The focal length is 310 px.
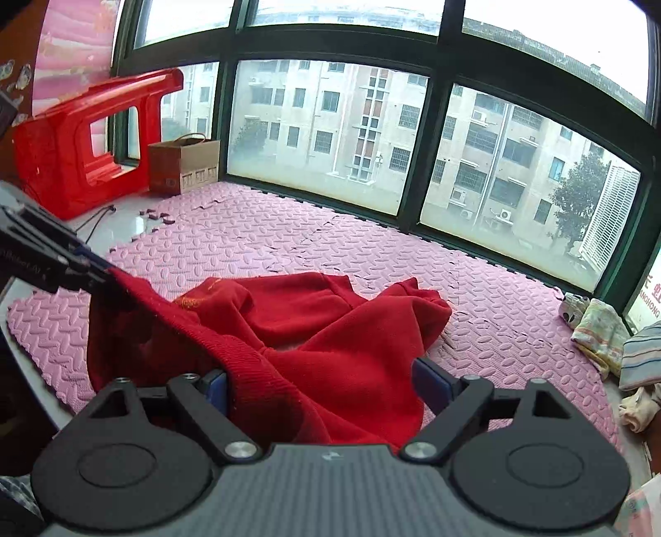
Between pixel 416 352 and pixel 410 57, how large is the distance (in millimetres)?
651

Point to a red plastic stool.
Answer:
(82,152)

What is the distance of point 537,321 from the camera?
485 millimetres

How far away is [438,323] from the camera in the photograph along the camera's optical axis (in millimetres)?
375

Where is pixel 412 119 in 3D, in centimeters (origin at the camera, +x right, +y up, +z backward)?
(20.1, 40.8, -65.2)

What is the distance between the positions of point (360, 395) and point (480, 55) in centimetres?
71.5

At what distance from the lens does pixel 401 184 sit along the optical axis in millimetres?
742

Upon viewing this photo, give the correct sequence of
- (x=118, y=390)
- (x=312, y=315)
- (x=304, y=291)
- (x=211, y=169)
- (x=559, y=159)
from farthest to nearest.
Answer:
(x=211, y=169), (x=559, y=159), (x=304, y=291), (x=312, y=315), (x=118, y=390)

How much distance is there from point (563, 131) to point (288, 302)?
2.403 feet

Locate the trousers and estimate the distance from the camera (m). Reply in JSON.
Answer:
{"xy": [330, 331], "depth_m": 0.335}

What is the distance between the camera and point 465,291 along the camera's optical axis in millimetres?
532

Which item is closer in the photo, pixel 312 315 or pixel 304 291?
pixel 312 315

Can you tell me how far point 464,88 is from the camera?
559 millimetres

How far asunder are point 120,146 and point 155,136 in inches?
19.62

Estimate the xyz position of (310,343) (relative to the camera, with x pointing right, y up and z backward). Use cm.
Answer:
(-2.1, -6.3, -33.1)

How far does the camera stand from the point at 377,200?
2.581 ft

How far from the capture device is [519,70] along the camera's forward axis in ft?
1.482

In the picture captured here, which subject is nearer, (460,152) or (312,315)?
(312,315)

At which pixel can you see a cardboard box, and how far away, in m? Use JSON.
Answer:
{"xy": [183, 165], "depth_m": 0.714}

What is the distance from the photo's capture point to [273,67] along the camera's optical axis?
2.304 ft
